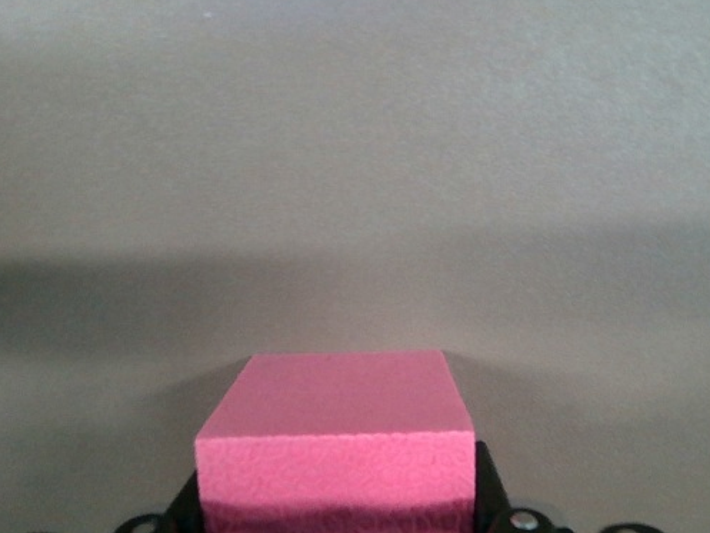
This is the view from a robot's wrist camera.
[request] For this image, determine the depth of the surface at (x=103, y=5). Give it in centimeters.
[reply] 16.2 cm
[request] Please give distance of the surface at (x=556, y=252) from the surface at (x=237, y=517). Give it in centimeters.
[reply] 11.5 cm
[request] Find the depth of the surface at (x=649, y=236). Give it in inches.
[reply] 6.5 in
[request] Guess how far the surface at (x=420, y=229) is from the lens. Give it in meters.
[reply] 0.167 m
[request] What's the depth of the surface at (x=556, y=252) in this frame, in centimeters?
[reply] 16.7 cm
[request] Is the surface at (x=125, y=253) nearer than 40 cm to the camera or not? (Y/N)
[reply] Y
